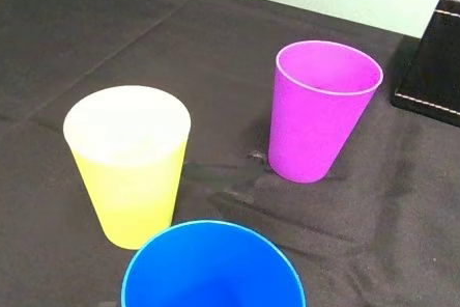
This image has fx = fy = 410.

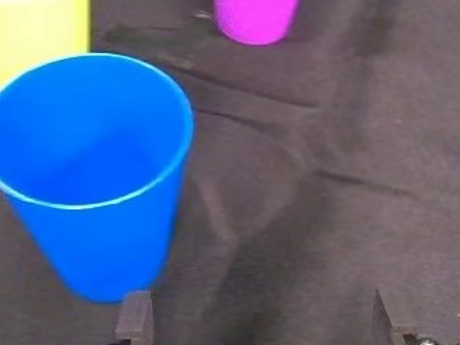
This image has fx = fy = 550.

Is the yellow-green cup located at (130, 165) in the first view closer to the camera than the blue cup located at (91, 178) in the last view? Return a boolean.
true
